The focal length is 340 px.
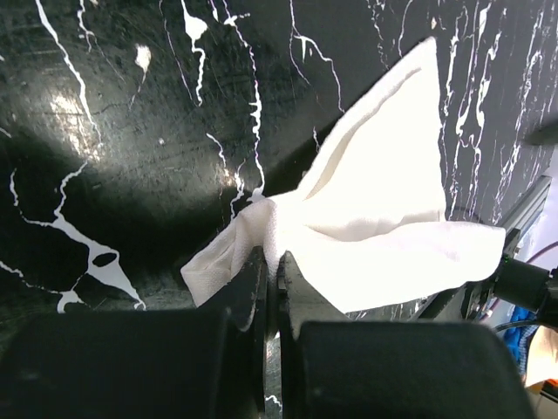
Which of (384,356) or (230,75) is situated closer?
(384,356)

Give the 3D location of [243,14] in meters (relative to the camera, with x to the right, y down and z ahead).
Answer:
(-0.013, -0.072, 0.122)

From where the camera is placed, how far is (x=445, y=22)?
22.0cm

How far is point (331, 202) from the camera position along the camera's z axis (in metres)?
0.185

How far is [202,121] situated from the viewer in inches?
4.85

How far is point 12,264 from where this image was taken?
9.5 centimetres

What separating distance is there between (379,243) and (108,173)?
0.515 ft

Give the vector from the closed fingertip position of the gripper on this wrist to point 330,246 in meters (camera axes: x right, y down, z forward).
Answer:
(0.029, -0.001, 0.031)

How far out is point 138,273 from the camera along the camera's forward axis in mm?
122

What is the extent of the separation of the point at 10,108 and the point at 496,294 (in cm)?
57.4

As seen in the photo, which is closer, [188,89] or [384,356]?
[384,356]

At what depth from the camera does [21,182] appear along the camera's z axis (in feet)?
0.299

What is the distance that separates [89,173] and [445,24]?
23.4cm

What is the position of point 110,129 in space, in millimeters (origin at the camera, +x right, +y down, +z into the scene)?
(-52, -25, 103)

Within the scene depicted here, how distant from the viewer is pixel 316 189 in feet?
0.570

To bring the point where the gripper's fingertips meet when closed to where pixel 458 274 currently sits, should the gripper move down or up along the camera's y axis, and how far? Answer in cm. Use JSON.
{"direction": "down", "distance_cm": 2.6}

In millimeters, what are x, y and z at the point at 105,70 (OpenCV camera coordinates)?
(-51, -41, 97)

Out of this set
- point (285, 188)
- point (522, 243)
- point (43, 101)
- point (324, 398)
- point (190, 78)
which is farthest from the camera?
point (522, 243)

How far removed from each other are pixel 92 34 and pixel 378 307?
10.16 inches

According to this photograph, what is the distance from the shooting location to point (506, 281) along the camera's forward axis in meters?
0.473

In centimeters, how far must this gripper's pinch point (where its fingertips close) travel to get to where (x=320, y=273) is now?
3.7

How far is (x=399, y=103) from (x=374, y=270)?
102 millimetres

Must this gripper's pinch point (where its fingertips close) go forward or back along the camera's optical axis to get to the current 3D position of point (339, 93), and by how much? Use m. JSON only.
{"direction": "forward", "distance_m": 0.020}

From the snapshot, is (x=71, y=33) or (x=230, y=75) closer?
(x=71, y=33)

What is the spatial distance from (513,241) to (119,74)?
1.987ft

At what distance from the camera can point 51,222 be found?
99mm

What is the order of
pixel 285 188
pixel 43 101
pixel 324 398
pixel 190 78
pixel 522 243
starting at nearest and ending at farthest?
pixel 324 398
pixel 43 101
pixel 190 78
pixel 285 188
pixel 522 243
